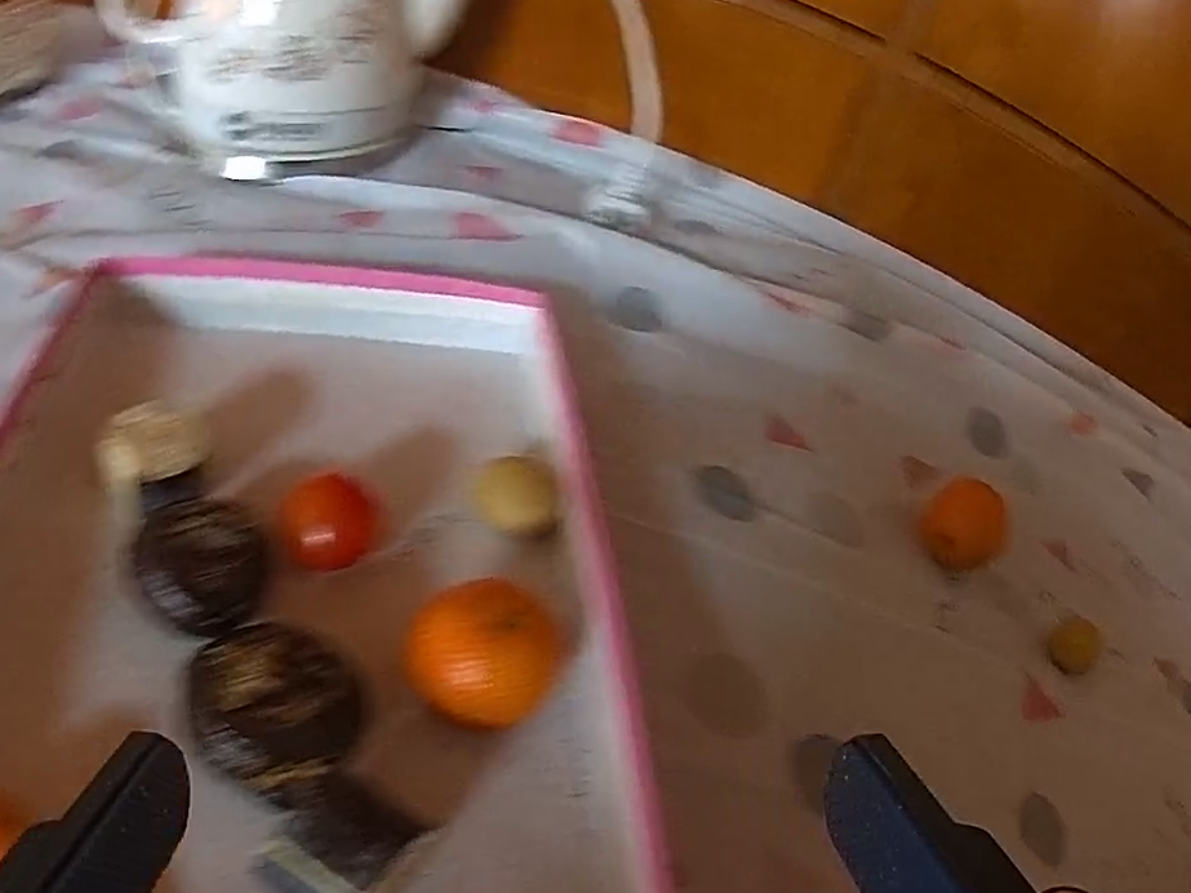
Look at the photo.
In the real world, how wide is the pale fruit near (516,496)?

2.7 cm.

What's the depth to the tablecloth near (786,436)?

34.0 cm.

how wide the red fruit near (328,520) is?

2.9 cm.

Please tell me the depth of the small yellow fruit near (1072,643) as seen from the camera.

27.9 cm.

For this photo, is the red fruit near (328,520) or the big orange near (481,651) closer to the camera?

The big orange.

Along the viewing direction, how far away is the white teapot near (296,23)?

34.7 cm.

